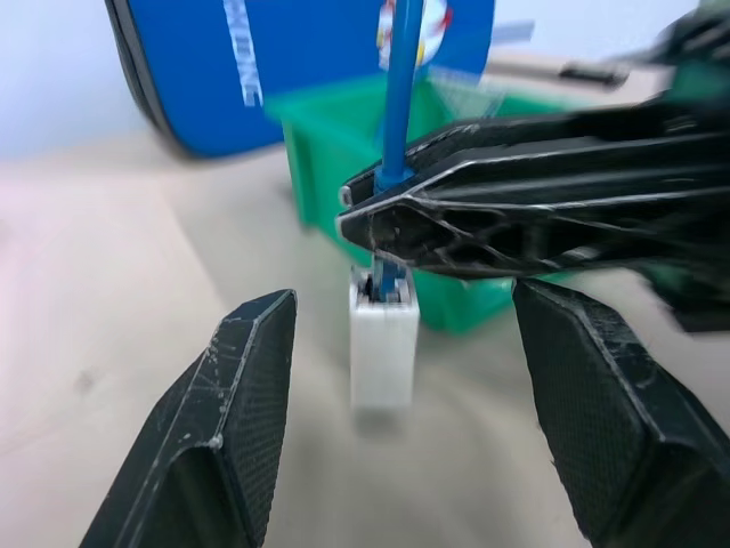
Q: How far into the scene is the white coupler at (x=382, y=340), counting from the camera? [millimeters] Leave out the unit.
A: 118
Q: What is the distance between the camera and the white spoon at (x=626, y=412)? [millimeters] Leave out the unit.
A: White spoon not visible.
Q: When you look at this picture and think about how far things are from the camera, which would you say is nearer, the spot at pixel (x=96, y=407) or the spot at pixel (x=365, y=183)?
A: spot at pixel (x=365, y=183)
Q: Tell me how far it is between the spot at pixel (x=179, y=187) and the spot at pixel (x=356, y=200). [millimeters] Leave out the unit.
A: 299
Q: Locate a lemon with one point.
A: No lemon in view.
